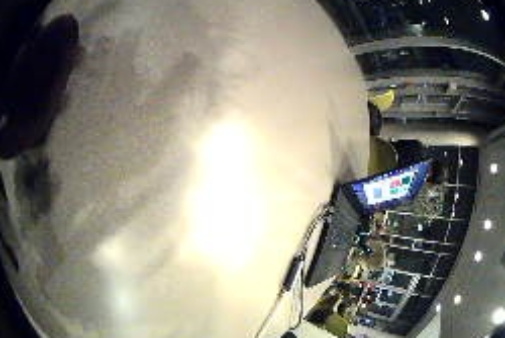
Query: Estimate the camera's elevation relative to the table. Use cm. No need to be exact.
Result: The camera is at 13 centimeters.
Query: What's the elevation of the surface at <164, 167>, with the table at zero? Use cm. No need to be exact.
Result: Its height is 0 centimeters.
